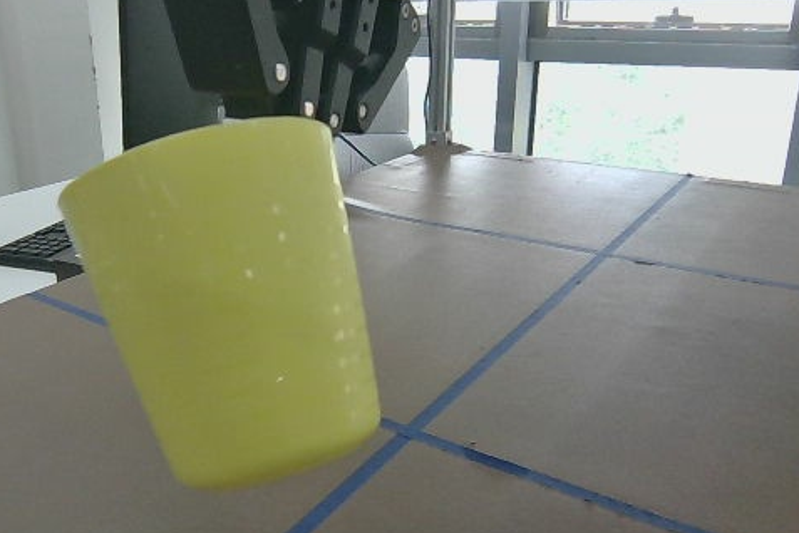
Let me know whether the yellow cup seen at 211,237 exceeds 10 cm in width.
No.
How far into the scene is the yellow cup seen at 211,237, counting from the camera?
Approximately 15.9 cm.
